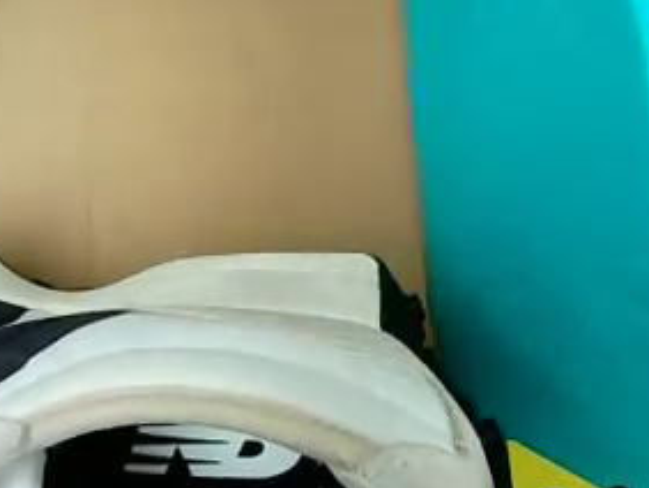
From the camera, how far is the brown cardboard floor seen at 169,72? Judging by eye, the brown cardboard floor seen at 169,72 is 193 mm from the camera.
Pick the nearer of the spot at pixel 634,8 and the spot at pixel 233,107. Between the spot at pixel 233,107 and the spot at pixel 634,8, the nearer to the camera turns out to be the spot at pixel 634,8.
How much more remote from the camera is the spot at pixel 302,206 than the spot at pixel 212,401? Compared with the spot at pixel 212,401, the spot at pixel 302,206 is farther from the lens by 132 mm.
What's the camera's distance to the spot at pixel 390,454? The distance from the camera to the spot at pixel 390,454 is 65 mm.
Range to the spot at pixel 643,113? The spot at pixel 643,113 appears at a camera distance of 87 mm.
Depth of the spot at pixel 477,146 from the viewer? The spot at pixel 477,146 has a depth from the camera of 162 mm.
